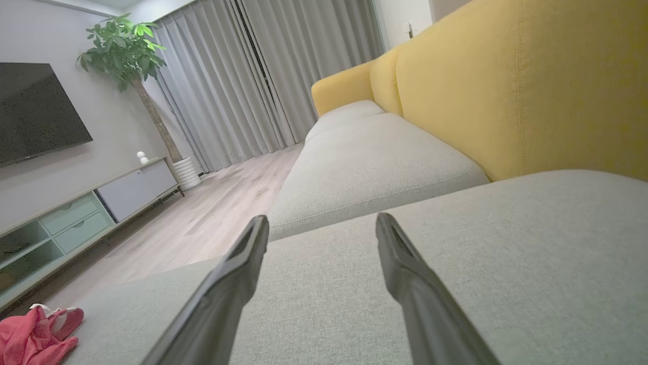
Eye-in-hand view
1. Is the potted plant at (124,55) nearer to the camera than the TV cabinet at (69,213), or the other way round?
The TV cabinet
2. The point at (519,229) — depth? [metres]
0.31 m
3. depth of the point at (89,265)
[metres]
1.88 m
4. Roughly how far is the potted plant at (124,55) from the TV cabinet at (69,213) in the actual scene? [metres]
1.79 m
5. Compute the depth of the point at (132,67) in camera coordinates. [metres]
2.84 m
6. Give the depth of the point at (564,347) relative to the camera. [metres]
0.18 m
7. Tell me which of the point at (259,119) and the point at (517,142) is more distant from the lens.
The point at (259,119)
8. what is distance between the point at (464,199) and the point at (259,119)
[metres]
3.60 m
